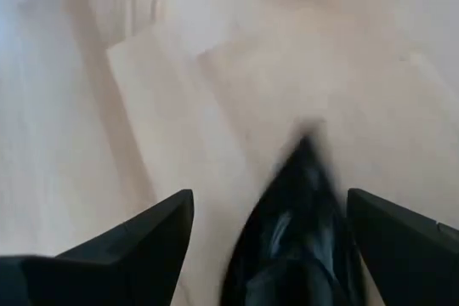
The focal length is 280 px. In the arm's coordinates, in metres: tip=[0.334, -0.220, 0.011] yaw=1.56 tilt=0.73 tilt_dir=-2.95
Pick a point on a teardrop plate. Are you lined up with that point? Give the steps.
Teardrop plate: at (292, 229)
Going straight down, the gripper lands at: (276, 209)
Gap right in the picture ≈ 0.006 m
Gap up in the picture ≈ -0.009 m
Picture right, in the arm's axes = (cos(yaw), sin(yaw)) = (cos(1.56), sin(1.56)) = (0.011, 1.000)
Picture up, in the arm's axes = (-sin(yaw), cos(yaw)) = (-1.000, 0.011)
Move = gap right × picture right + gap up × picture up = 0.006 × (0.011, 1.000) + (-0.009) × (-1.000, 0.011) = (0.009, 0.006) m
Goal = tip + move = (0.334, -0.220) + (0.009, 0.006) = (0.343, -0.214) m
Distance to move = √(0.009² + 0.006²) = 0.011 m
Lined up (within 0.02 m)? 0.011 < 0.02, so yes
